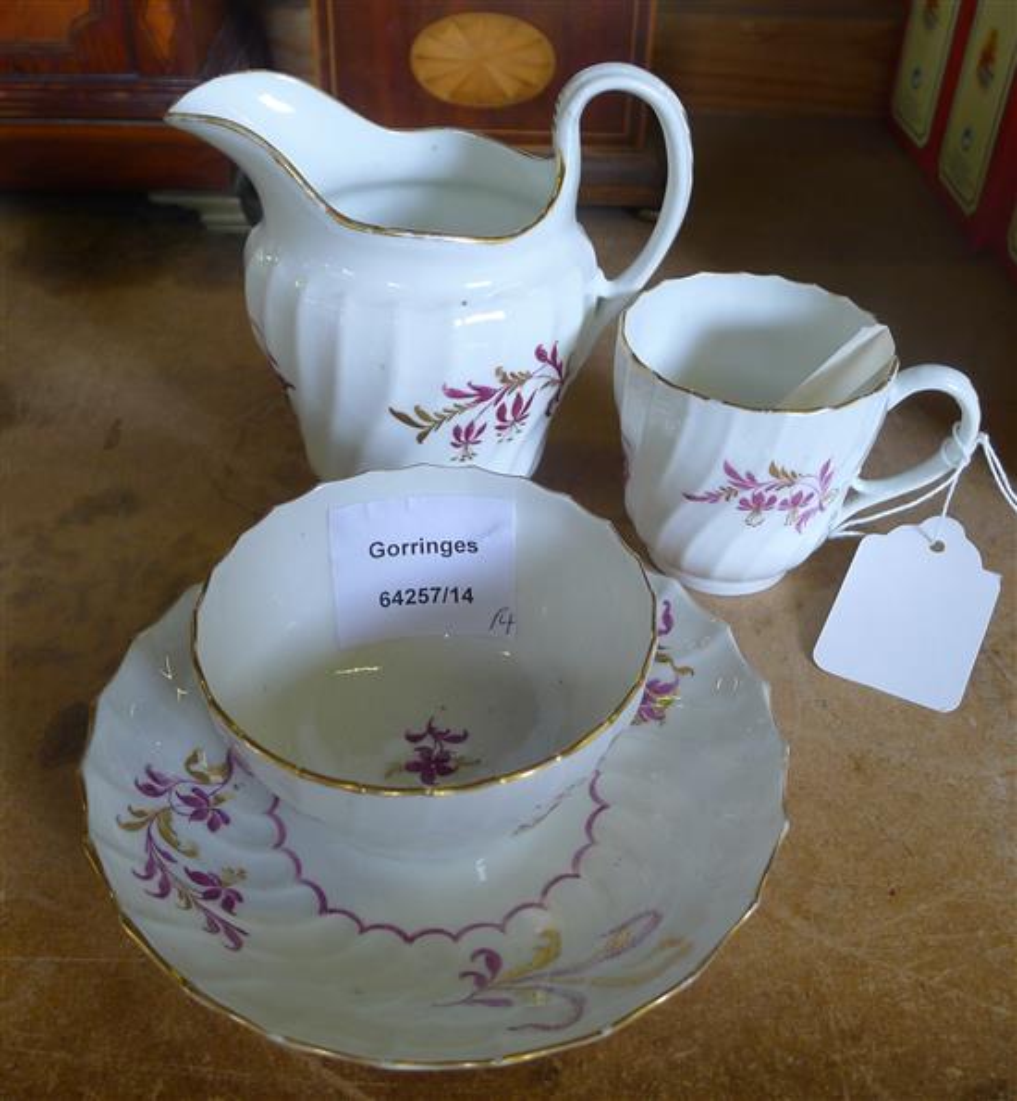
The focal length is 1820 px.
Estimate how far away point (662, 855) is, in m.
0.328
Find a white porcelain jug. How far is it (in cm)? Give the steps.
Position in the image: (422, 267)
Edges: (167, 119), (607, 322)
Size in the image = sqrt((607 - 167)^2 + (322 - 119)^2) = 485 px
Physical size ≈ 10.3 cm
Distance from the camera = focal length * physical size / size in the image = 1820 * 10.3 / 485 = 38.7 cm
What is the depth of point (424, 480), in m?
0.367
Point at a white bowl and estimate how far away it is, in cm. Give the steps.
Position in the image: (426, 692)
Edges: (204, 685), (651, 659)
Size in the image = sqrt((651 - 204)^2 + (685 - 659)^2) = 448 px
Physical size ≈ 9.0 cm
Distance from the camera = focal length * physical size / size in the image = 1820 * 9.0 / 448 = 36.6 cm
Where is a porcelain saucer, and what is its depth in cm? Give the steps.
Position in the image: (442, 918)
Edges: (104, 879), (770, 857)
Size in the image = sqrt((770 - 104)^2 + (879 - 857)^2) = 666 px
Physical size ≈ 11.8 cm
Distance from the camera = focal length * physical size / size in the image = 1820 * 11.8 / 666 = 32.2 cm
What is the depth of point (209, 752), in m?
0.344
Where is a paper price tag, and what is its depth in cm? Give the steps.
Position in the image: (912, 615)
Edges: (871, 687), (960, 524)
Size in the image = sqrt((960 - 871)^2 + (687 - 524)^2) = 186 px
Physical size ≈ 4.1 cm
Distance from the camera = focal length * physical size / size in the image = 1820 * 4.1 / 186 = 40.1 cm
